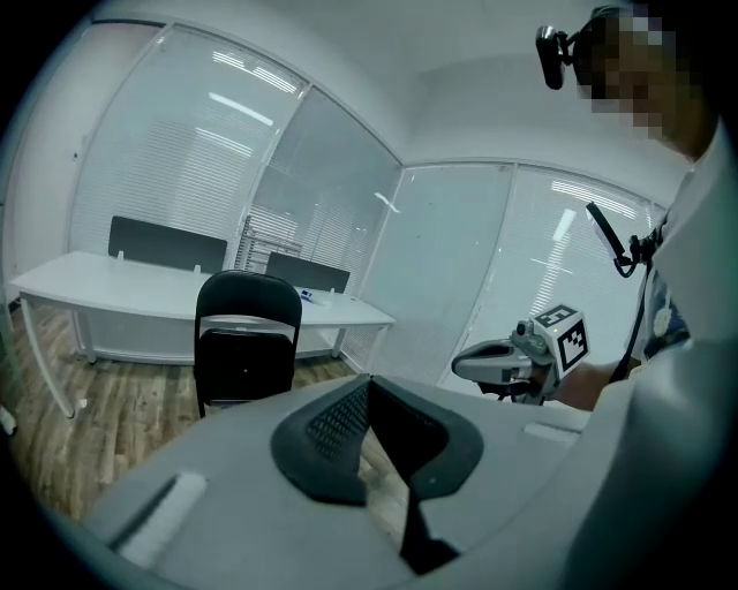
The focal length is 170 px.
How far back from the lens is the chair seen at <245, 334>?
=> 0.62m
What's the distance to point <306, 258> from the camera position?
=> 1.41m
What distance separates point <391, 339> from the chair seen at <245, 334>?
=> 1.26m
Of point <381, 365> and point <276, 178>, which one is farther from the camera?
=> point <381, 365>
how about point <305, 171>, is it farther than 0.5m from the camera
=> yep
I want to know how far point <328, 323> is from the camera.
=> 1.01m
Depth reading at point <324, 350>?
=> 1.92m
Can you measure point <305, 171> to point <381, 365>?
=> 1.84m
